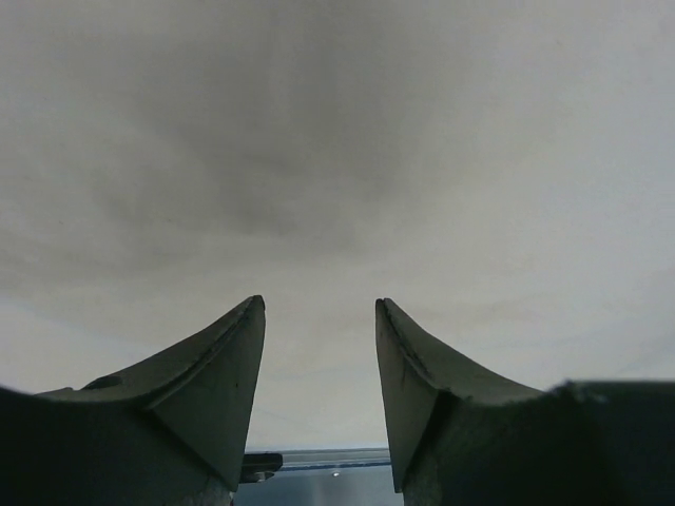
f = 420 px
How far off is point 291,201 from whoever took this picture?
6.0in
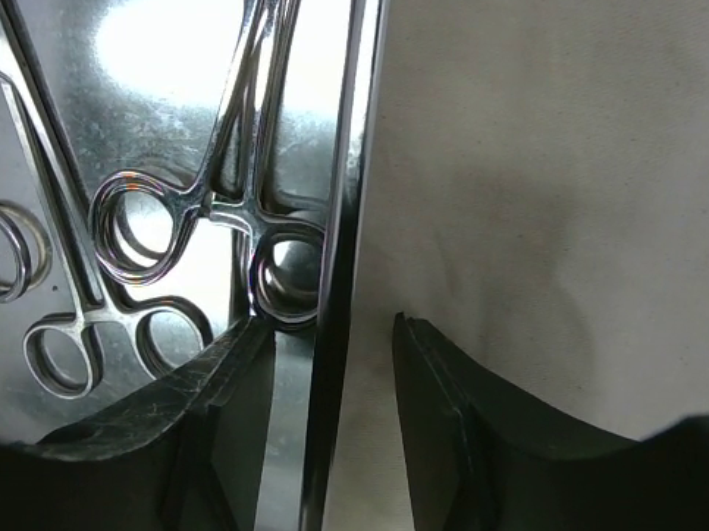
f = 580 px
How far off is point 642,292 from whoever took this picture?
5.3in
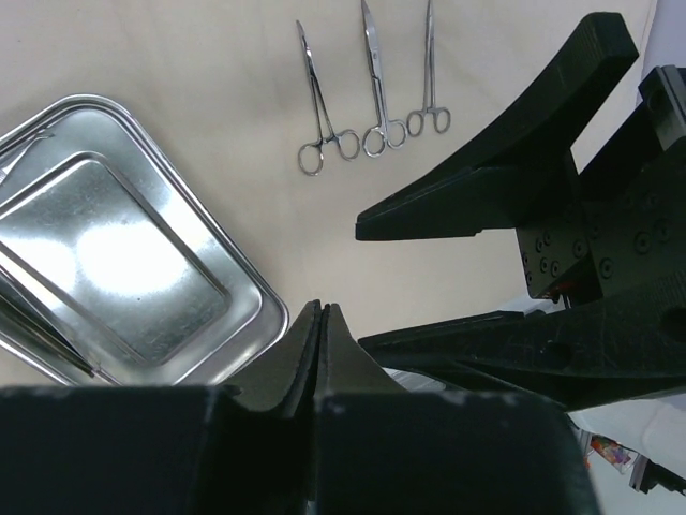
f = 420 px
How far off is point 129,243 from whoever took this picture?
12.8in
